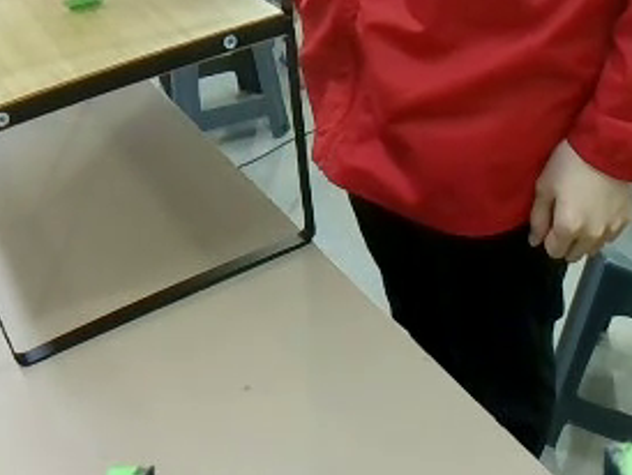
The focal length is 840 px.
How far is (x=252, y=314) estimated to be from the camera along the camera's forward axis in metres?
0.501

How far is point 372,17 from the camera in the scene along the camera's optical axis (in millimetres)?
613

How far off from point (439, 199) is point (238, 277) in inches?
8.02

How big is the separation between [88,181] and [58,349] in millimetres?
189

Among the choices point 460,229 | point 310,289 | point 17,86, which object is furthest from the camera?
point 460,229

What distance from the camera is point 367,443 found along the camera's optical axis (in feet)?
1.367

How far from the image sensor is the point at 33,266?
554 mm

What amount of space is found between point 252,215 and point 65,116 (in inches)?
9.75

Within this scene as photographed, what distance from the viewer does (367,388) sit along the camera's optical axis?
1.470 ft

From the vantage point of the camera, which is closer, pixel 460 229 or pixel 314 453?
pixel 314 453

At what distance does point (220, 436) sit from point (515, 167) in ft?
1.046

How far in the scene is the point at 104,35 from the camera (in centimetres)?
44.6

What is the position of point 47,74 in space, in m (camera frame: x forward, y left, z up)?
(0.413, 0.141, 0.085)

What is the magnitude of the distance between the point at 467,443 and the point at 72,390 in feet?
0.734

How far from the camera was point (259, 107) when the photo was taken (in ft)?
7.780

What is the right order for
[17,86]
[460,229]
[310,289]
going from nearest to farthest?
[17,86], [310,289], [460,229]

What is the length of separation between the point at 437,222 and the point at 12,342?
0.354 metres

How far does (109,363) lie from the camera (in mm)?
474

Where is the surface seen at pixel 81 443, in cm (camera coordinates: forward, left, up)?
(42.7, 12.7, -11.1)

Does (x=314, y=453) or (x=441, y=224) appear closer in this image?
(x=314, y=453)

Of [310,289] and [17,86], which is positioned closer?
[17,86]

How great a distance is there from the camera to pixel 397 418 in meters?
0.429

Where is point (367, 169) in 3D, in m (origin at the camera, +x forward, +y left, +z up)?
(0.697, -0.044, 0.057)
